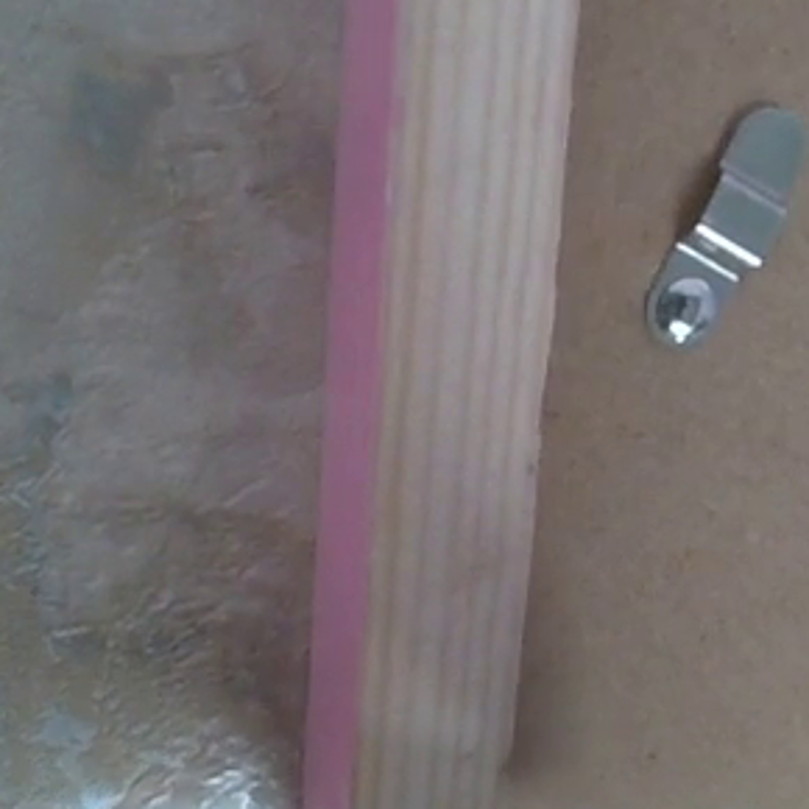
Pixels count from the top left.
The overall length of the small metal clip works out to 0.025 m.
